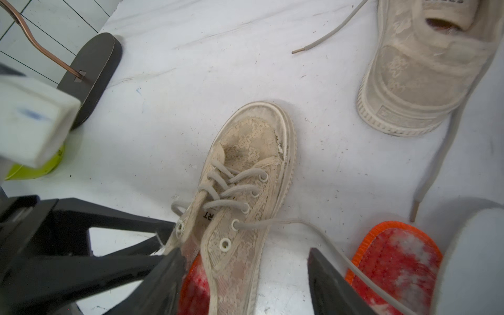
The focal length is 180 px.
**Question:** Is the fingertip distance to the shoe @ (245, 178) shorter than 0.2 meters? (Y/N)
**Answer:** Y.

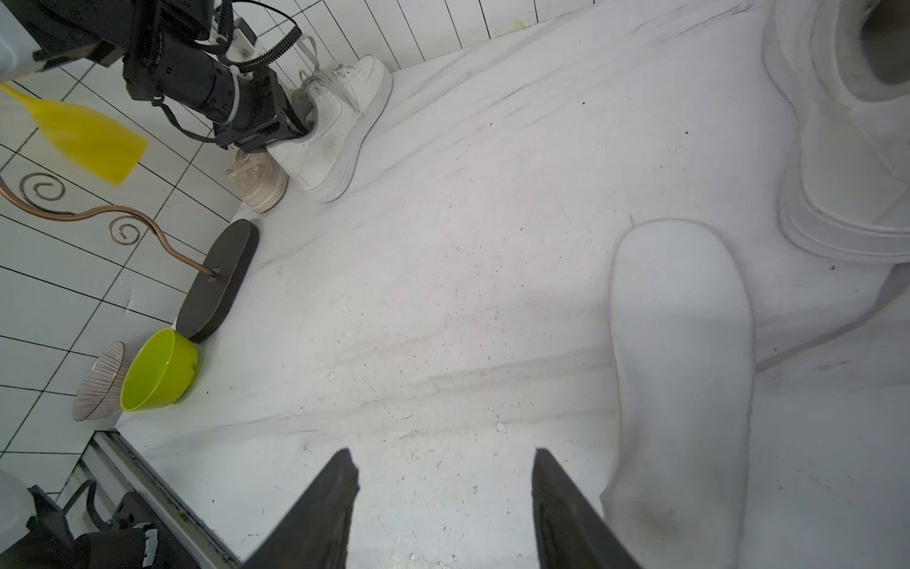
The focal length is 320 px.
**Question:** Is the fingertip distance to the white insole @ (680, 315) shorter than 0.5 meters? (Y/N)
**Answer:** Y.

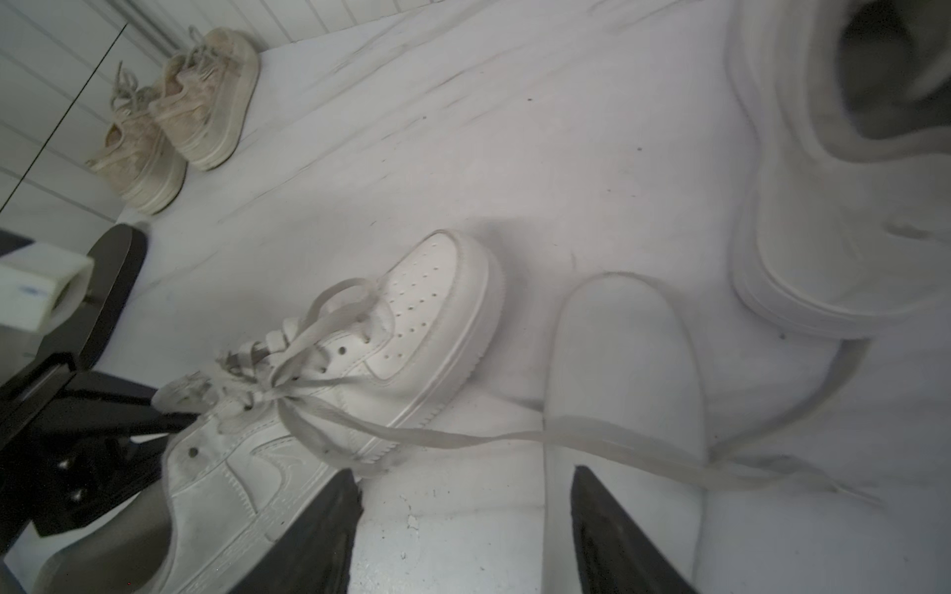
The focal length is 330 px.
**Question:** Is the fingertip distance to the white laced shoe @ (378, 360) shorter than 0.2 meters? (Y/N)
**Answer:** Y.

